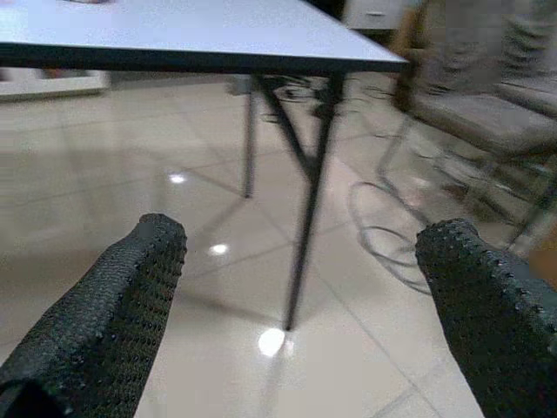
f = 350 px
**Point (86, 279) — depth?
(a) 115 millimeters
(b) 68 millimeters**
(b)

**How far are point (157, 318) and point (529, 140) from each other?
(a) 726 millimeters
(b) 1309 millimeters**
(b)

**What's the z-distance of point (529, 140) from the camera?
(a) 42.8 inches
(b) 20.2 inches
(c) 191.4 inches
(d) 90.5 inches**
(a)

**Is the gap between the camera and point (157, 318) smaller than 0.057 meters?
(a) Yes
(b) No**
(b)

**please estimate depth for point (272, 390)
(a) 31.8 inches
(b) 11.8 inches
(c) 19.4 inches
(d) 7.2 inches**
(a)

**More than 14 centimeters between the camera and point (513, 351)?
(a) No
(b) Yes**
(a)

